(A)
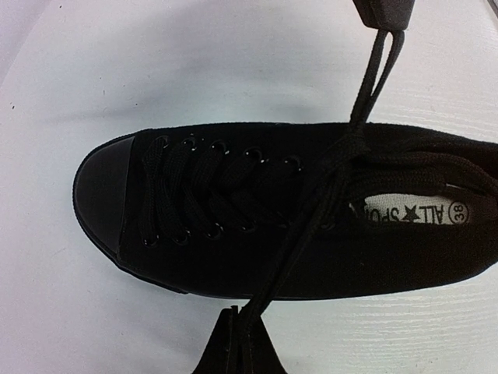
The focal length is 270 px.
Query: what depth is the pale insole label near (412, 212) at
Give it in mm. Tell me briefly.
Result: Depth: 85 millimetres.
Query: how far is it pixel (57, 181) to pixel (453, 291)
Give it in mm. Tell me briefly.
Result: About 307 millimetres, straight-line.
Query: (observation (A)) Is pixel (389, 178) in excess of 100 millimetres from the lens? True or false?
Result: false
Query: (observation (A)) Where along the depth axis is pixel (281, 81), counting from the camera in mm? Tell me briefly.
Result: Roughly 168 millimetres from the viewpoint.
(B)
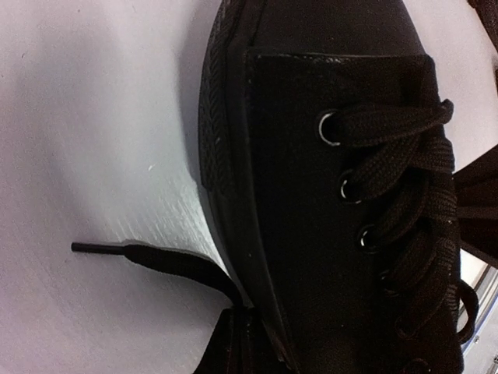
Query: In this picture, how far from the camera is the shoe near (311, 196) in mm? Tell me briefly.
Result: 65 millimetres, roughly.
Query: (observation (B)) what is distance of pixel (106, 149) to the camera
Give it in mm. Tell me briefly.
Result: It's roughly 75 millimetres from the lens.
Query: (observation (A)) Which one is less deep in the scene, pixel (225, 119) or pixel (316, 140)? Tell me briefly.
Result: Pixel (316, 140), by the look of it.
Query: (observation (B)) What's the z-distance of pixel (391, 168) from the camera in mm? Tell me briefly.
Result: Estimated at 61 millimetres.
